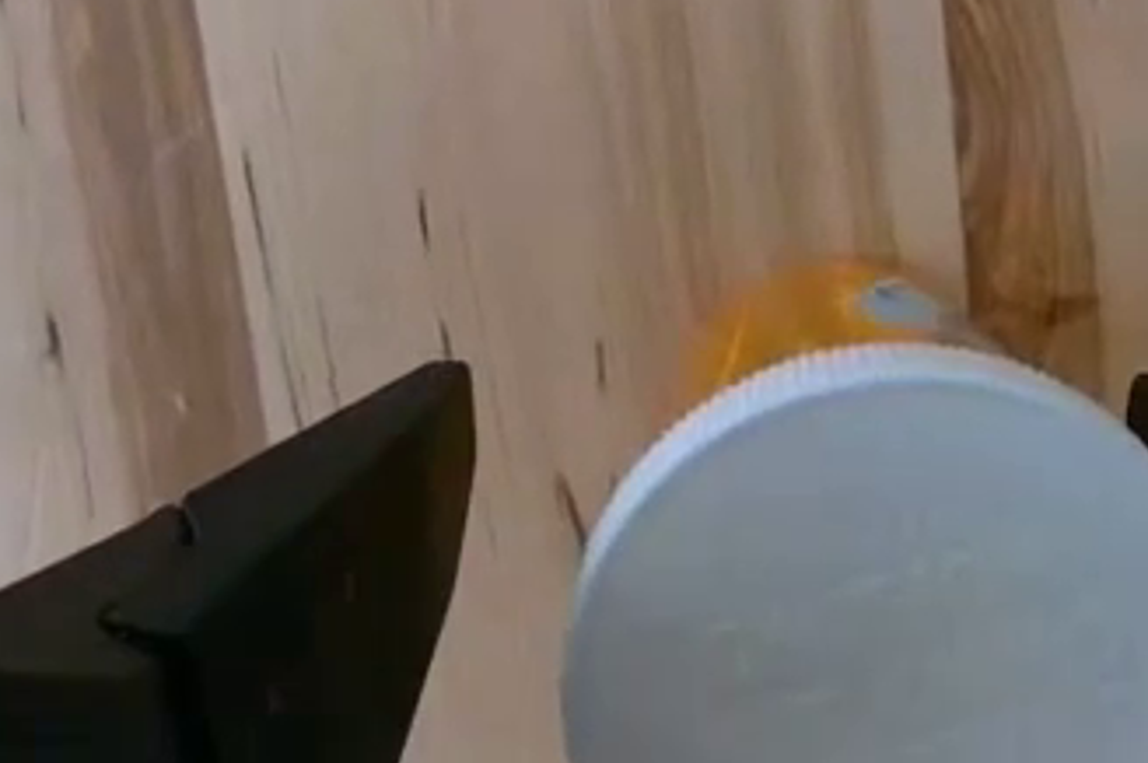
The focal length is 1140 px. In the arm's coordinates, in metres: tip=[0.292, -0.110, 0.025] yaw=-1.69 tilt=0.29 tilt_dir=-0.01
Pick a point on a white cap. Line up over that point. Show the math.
White cap: at (904, 642)
Spot straight below the gripper: (819, 432)
Error right in the image ~ 0.004 m
Error up in the image ~ -0.006 m
Image right, in the arm's axes = (cos(yaw), sin(yaw)) = (cos(-1.69), sin(-1.69)) = (-0.119, -0.993)
Image up, in the arm's axes = (-sin(yaw), cos(yaw)) = (0.993, -0.119)
Move = error right * image right + error up * image up = 0.004 * (-0.119, -0.993) + (-0.006) * (0.993, -0.119) = (-0.006, -0.003) m
Target = tip + move = (0.292, -0.110) + (-0.006, -0.003) = (0.286, -0.113) m
Distance to move = sqrt((-0.006)**2 + (-0.003)**2) = 0.007 m
Lined up to begin with (within 0.02 m)? 0.007 < 0.02, so yes
